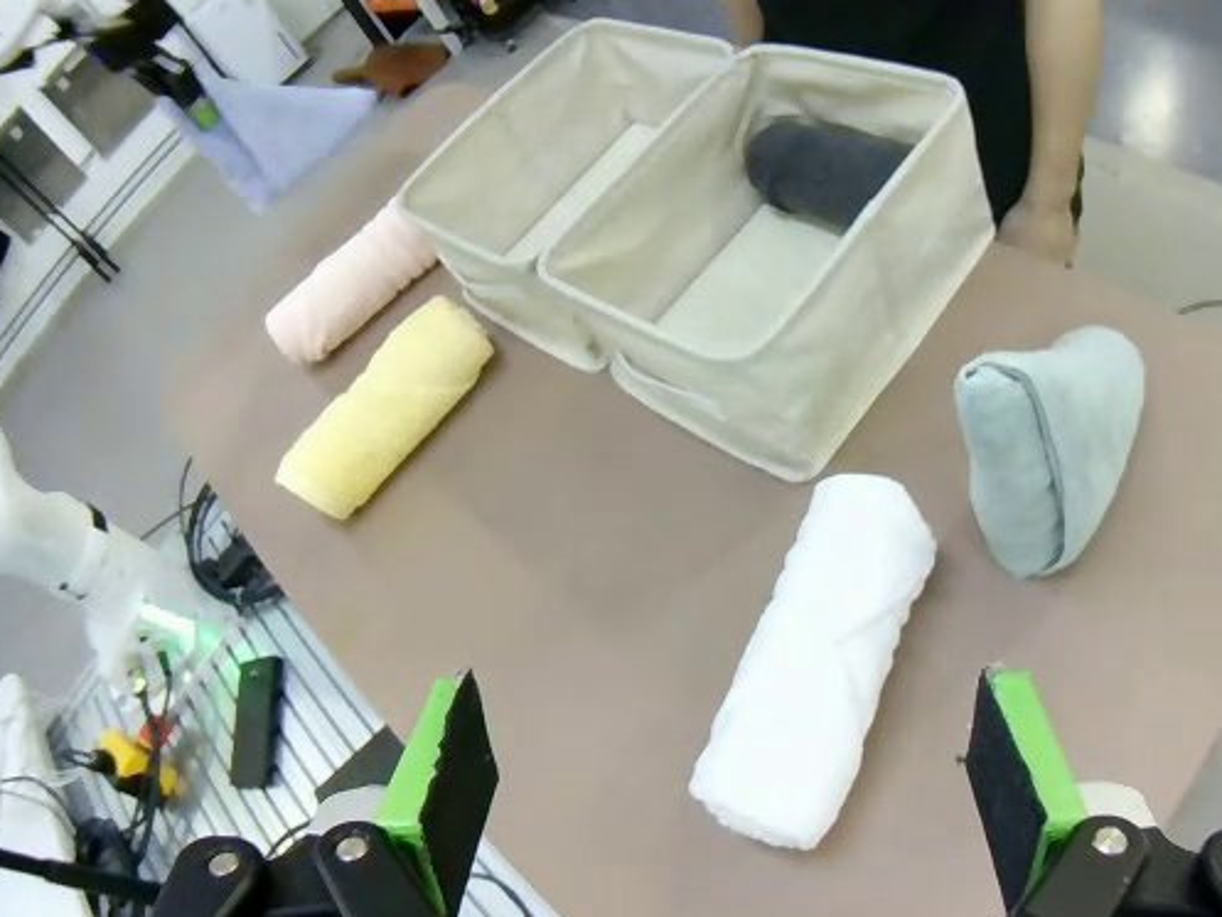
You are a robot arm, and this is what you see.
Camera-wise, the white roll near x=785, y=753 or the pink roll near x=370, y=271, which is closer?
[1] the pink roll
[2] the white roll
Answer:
2
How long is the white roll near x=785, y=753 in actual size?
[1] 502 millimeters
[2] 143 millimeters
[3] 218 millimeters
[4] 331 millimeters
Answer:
3
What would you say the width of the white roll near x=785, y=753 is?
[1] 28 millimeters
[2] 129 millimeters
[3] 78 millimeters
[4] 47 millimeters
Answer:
3
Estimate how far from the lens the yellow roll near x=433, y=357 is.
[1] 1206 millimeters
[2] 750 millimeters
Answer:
2
